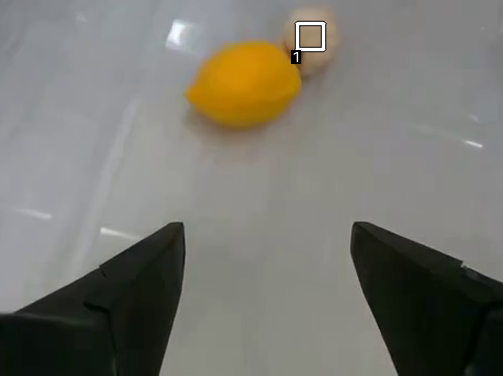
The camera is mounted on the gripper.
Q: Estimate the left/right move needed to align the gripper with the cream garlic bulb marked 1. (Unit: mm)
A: Close to 37 millimeters right.
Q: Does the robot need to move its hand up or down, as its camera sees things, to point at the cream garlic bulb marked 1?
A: Looks like up.
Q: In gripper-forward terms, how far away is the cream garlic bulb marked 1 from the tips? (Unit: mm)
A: Around 147 millimeters to go.
